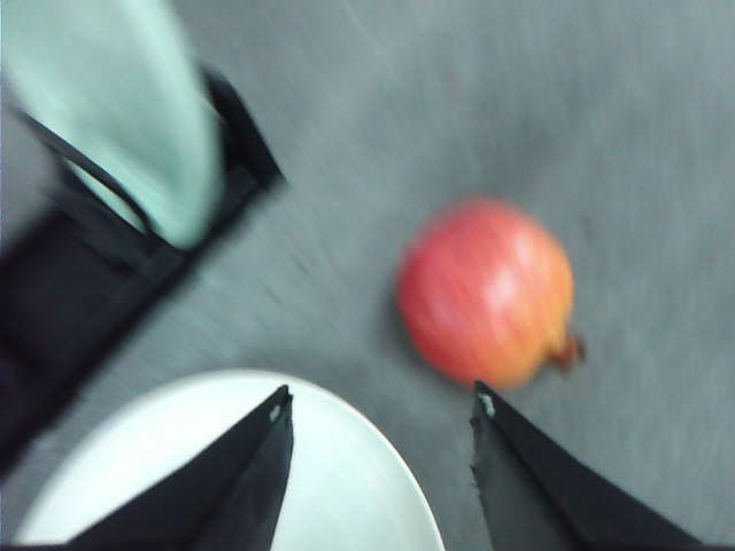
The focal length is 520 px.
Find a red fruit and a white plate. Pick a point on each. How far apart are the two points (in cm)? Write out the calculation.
Red fruit: at (486, 281), depth ≈ 21.2 cm
White plate: at (353, 498), depth ≈ 24.1 cm
Offset in the image plane ≈ 11.5 cm
Depth offset = 24.1 − 21.2 = 2.9 cm
Total distance = √(offset in the image plane² + depth offset²) = √(11.5² + 2.9²) = 11.9 cm
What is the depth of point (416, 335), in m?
0.233
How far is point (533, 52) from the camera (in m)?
0.347
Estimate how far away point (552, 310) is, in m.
0.215
